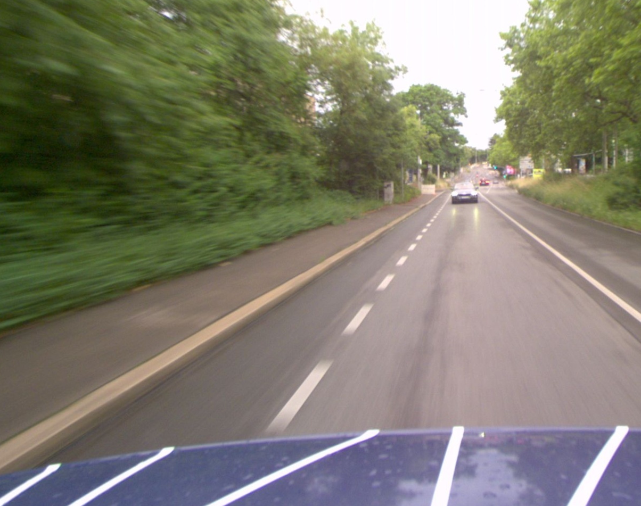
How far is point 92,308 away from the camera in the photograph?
632 centimetres

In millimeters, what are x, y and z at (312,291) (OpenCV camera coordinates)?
(-14, 580, 8075)

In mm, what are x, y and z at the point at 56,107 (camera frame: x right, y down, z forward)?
(-3172, -1890, 7142)

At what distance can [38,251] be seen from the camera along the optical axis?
678 cm

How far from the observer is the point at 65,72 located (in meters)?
6.34

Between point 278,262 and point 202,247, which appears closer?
point 202,247

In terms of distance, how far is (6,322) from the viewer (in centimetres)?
574

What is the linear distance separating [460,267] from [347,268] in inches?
92.1

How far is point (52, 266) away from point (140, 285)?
0.95 metres

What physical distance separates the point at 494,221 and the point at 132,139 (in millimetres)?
12439

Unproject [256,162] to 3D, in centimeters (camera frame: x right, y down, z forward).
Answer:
(-150, -240, 1342)

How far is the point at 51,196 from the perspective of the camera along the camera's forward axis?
24.8 feet

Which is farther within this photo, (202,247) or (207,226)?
(207,226)

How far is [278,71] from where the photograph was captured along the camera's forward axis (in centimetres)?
1282

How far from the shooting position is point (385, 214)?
2180 centimetres

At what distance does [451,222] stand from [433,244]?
637 centimetres

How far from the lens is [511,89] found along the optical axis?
131 feet

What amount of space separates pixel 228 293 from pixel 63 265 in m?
1.91

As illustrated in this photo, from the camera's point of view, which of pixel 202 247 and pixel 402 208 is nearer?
pixel 202 247

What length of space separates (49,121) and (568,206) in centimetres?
2141

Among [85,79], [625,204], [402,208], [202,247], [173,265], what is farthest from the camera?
[402,208]

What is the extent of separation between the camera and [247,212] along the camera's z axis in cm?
1224

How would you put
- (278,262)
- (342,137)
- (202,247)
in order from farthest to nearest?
(342,137) > (278,262) > (202,247)
